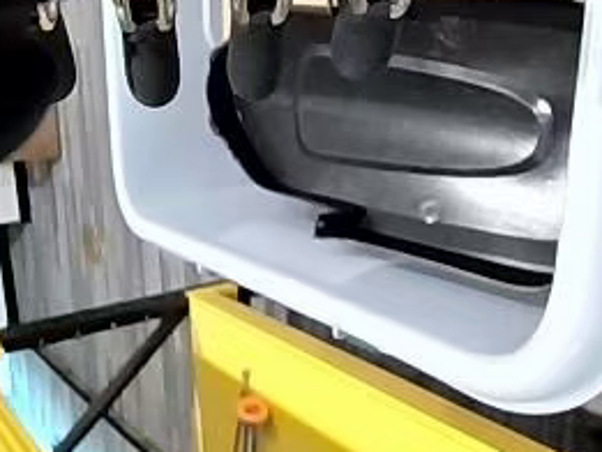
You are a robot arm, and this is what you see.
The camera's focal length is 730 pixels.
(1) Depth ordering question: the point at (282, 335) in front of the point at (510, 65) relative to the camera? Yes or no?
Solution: no
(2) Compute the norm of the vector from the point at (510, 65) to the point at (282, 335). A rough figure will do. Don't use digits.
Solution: fifty-three centimetres
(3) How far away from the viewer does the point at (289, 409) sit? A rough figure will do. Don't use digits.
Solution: eighty-three centimetres
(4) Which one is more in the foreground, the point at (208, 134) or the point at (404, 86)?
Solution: the point at (404, 86)
